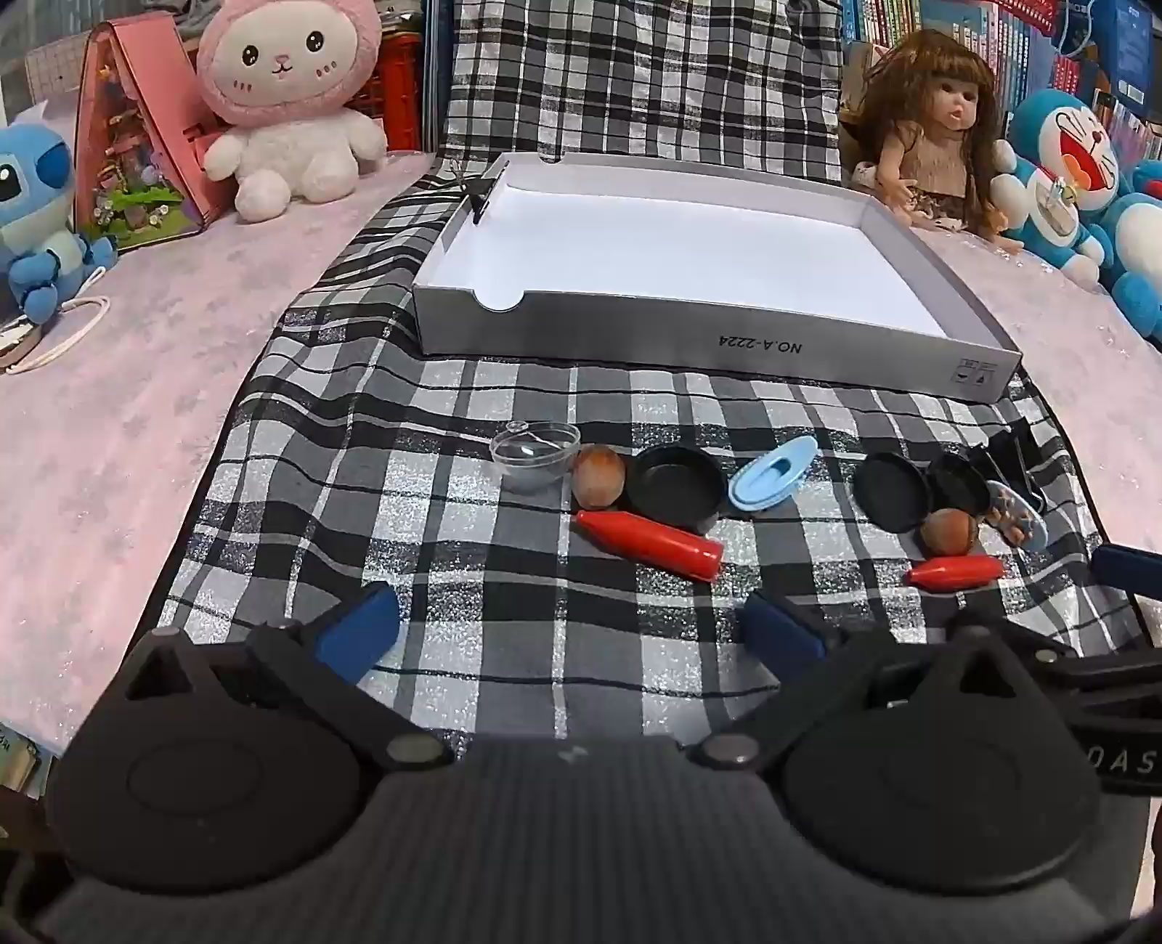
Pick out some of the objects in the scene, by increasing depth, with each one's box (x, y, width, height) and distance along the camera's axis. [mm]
- red plastic bottle: [905, 555, 99, 38]; 152 mm
- red plastic bottle: [575, 510, 148, 72]; 157 mm
- brown nut: [920, 508, 58, 48]; 157 mm
- brown nut: [572, 444, 53, 66]; 171 mm
- black binder clip: [969, 418, 77, 96]; 174 mm
- black round container: [624, 444, 102, 90]; 179 mm
- black round container: [852, 452, 80, 82]; 180 mm
- black round container: [926, 452, 65, 66]; 184 mm
- clear plastic lid: [490, 420, 90, 48]; 192 mm
- white cardboard box: [414, 153, 606, 249]; 297 mm
- pink white plush toy: [198, 0, 188, 221]; 302 mm
- doll with brown hair: [842, 29, 178, 220]; 385 mm
- red plastic basket: [349, 32, 71, 118]; 431 mm

